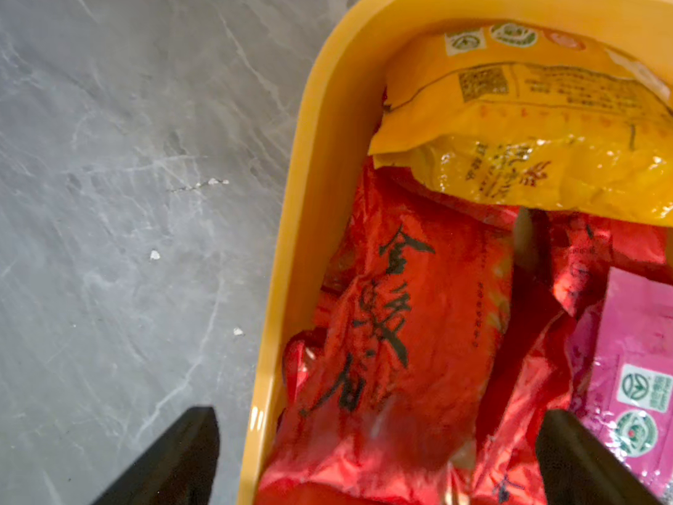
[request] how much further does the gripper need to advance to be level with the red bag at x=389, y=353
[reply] 1.4 cm
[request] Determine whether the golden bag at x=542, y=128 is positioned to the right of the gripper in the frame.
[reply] Yes
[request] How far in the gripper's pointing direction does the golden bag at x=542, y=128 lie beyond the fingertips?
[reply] 4.3 cm
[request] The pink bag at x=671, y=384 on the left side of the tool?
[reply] No
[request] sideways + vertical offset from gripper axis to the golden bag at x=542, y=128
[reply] 4.6 cm right, then 5.4 cm up
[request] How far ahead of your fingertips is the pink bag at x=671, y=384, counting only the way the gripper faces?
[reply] 2.9 cm
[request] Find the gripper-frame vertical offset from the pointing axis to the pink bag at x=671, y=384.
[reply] 2.0 cm down
